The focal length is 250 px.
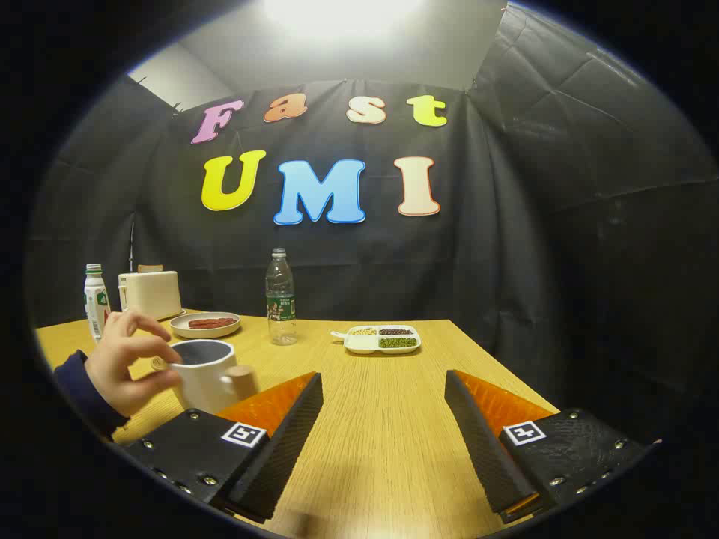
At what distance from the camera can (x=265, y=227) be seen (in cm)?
89.6

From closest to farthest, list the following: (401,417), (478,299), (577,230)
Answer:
(401,417), (577,230), (478,299)

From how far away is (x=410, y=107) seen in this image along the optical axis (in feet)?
2.863

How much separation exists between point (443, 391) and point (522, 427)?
0.760 ft

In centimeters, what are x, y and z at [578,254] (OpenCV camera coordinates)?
(58.8, -5.7, 47.0)

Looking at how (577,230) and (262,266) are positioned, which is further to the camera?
(262,266)

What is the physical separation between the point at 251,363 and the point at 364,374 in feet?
0.624

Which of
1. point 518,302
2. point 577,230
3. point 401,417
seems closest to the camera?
point 401,417

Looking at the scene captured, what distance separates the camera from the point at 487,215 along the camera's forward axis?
76.9cm

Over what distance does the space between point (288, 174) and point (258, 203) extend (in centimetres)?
17.6

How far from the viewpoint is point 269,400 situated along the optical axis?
10.3 cm

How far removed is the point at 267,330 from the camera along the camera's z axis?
56.9 centimetres

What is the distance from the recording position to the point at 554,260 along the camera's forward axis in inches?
22.35

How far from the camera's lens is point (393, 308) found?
86.7cm

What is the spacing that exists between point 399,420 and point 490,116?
117.5 cm

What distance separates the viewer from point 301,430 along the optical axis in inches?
3.66

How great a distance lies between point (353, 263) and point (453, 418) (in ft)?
2.375

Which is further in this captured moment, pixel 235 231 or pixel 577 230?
pixel 235 231

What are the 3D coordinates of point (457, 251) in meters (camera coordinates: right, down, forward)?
(0.351, -0.076, 0.838)

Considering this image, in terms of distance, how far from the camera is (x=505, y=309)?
2.431ft

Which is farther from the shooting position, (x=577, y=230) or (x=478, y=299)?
(x=478, y=299)

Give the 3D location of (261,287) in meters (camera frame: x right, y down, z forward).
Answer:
(-0.376, 0.076, 0.888)

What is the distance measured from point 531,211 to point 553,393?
2.287 feet
